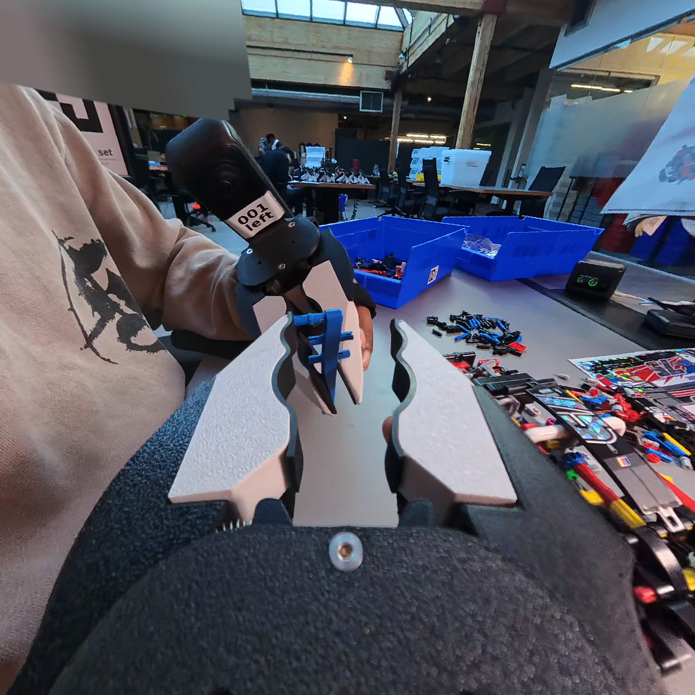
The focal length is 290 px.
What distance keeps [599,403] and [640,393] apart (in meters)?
0.07

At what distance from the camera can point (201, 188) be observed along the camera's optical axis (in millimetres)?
178

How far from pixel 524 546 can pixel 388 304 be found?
441 mm

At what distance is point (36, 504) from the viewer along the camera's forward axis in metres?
0.15

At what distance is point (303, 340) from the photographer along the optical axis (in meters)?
0.18

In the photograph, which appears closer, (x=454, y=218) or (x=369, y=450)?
(x=369, y=450)

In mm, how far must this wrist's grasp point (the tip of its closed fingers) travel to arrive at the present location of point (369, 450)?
130

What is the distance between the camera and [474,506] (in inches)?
2.37

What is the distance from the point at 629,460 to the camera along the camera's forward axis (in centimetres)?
15.5

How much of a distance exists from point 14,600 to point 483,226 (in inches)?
36.38

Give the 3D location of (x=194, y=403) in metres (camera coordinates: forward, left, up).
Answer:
(0.085, 0.044, -0.016)

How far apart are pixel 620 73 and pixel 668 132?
19.560ft

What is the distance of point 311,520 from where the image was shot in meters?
0.19

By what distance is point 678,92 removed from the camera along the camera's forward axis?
331.8 cm

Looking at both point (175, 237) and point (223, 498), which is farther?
point (175, 237)

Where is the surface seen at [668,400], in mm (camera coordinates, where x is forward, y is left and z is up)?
(300, -331, -54)

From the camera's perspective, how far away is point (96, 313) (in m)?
0.23

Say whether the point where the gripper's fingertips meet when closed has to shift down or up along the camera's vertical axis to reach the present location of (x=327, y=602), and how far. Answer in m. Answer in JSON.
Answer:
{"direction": "down", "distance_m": 0.053}

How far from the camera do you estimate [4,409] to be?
0.477 ft

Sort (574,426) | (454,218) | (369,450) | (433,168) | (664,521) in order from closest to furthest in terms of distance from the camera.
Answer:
1. (664,521)
2. (574,426)
3. (369,450)
4. (454,218)
5. (433,168)

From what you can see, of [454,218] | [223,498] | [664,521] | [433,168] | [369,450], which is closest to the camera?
[223,498]

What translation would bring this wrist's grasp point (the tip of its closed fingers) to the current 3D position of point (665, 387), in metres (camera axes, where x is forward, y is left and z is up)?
(0.166, -0.348, -0.058)

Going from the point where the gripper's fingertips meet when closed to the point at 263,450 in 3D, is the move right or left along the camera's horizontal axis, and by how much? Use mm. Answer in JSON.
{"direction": "left", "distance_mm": 20}

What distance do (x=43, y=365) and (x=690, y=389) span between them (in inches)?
22.40

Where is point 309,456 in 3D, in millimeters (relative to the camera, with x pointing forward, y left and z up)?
(230, 30, -86)

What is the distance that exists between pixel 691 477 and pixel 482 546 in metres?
0.30

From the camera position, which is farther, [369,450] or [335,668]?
[369,450]
